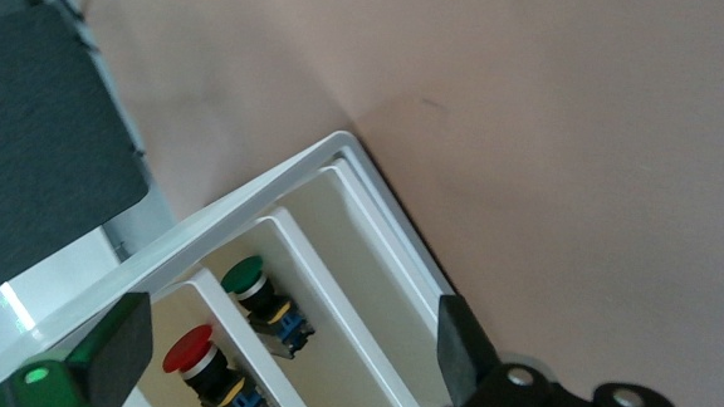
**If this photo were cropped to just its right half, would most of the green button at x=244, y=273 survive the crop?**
No.

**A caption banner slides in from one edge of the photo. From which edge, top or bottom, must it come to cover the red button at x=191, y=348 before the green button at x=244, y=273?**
Bottom.

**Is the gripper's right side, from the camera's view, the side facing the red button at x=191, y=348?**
No.

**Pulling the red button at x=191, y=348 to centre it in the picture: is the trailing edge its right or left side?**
Left.

